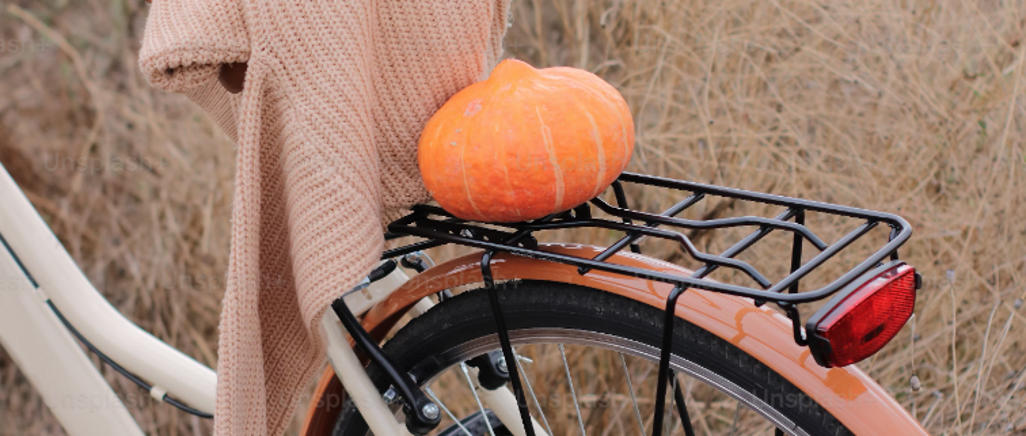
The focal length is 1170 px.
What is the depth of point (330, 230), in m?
0.938
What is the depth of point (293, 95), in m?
0.943
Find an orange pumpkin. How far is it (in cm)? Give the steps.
Location: (524, 144)
Edge pixels: (421, 169), (630, 117)
Apparent span = √((630 - 421)² + (169 - 117)²) = 215 px
True span ≈ 17.4 cm
Distance = focal length × true span / apparent span = 1170 × 17.4 / 215 = 94.7 cm
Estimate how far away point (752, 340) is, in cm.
88.3
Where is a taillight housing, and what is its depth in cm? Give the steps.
Location: (863, 315)
Edge pixels: (814, 357), (915, 270)
Apparent span = √((915 - 814)² + (357 - 270)²) = 133 px
True span ≈ 9.3 cm
Distance = focal length × true span / apparent span = 1170 × 9.3 / 133 = 81.8 cm
